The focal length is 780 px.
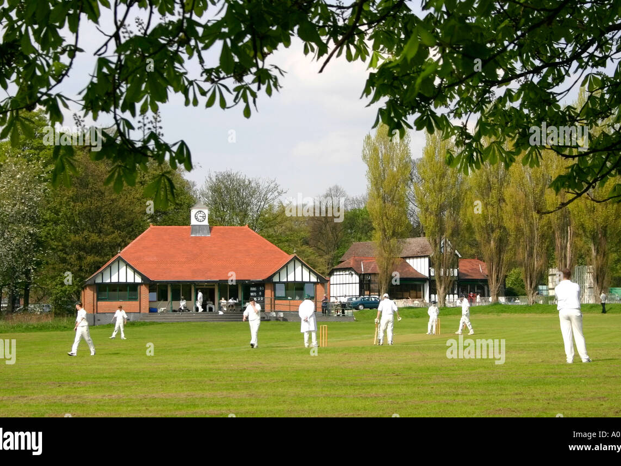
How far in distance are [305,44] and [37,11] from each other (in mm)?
2969

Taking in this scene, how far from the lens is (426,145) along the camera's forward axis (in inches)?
2621

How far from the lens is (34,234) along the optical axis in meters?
57.1

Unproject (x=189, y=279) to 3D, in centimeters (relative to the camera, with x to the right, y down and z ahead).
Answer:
(-928, 357, 5989)

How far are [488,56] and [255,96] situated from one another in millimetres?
1946

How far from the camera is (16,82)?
22.2ft

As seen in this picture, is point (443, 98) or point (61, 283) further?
point (61, 283)

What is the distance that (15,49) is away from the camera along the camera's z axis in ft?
22.5

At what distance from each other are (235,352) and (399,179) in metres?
46.3

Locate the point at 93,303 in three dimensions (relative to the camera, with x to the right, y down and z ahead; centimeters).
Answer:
(-1603, 520, 5752)

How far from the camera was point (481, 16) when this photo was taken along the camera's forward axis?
16.5 feet

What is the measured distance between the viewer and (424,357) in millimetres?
20047

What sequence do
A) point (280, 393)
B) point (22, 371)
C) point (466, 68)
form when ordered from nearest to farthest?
point (466, 68) < point (280, 393) < point (22, 371)

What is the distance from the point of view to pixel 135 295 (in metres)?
58.6

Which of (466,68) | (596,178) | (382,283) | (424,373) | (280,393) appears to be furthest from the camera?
(382,283)

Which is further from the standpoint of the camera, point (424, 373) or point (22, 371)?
point (22, 371)

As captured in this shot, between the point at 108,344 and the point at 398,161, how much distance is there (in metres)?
41.8

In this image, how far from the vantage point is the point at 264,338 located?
3367 cm

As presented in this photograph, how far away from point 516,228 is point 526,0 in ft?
190

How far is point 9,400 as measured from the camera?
12.5m

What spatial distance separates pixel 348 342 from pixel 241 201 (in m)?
49.2

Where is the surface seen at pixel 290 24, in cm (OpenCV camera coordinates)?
(-15, -151, 566)

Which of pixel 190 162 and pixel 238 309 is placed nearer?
pixel 190 162
